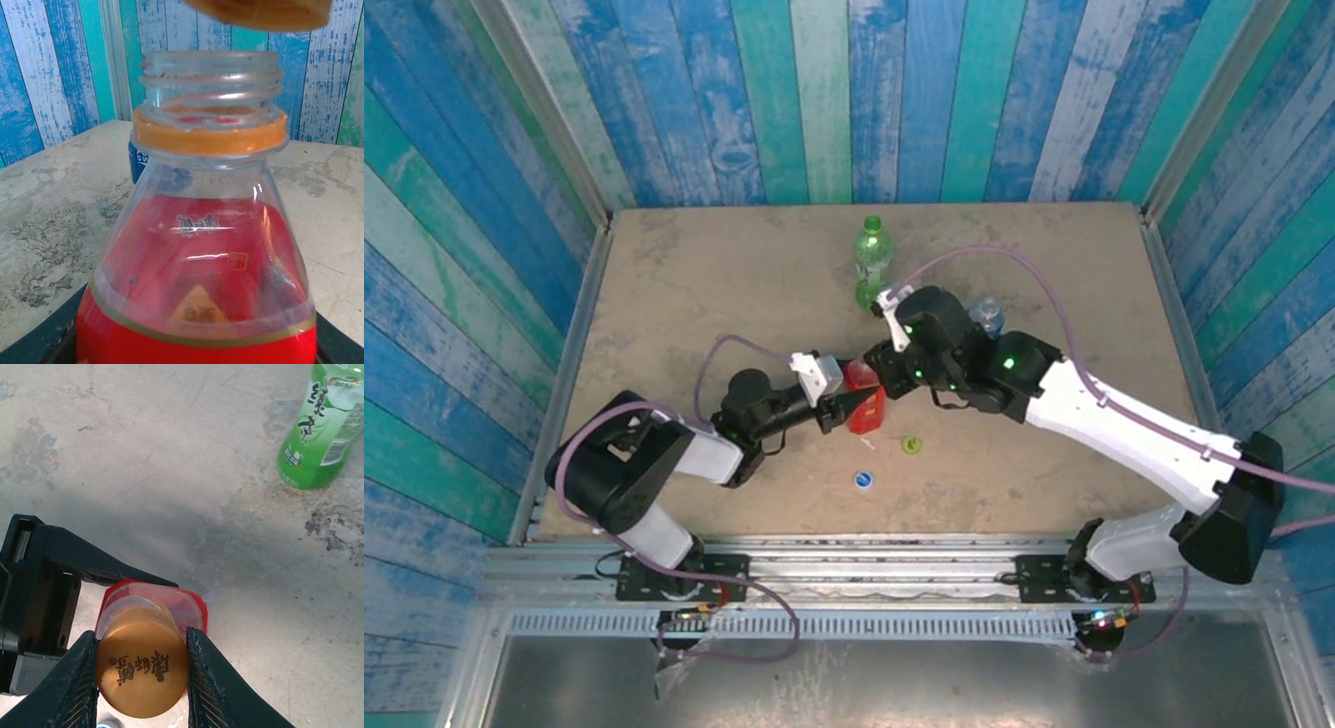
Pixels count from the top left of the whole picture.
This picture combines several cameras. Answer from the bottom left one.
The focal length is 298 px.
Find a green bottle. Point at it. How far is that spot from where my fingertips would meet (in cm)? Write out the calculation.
Where the fingertips would meet: at (143, 645), depth ≈ 9.6 cm
Green bottle: at (331, 424), depth ≈ 25.0 cm
Ahead = object depth - fingertip depth = 25.0 - 9.6 = 15.4 cm
Right of the fingertips ≈ 16.3 cm
Down from the fingertips ≈ -13.4 cm
Straight-line distance = √(ahead² + right² + down²) = √(15.4² + 16.3² + (-13.4)²) = 26.1 cm
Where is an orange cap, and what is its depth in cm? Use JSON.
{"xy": [142, 670], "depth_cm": 8.6}
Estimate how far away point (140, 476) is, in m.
0.390
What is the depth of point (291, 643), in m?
0.289
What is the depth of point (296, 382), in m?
0.396
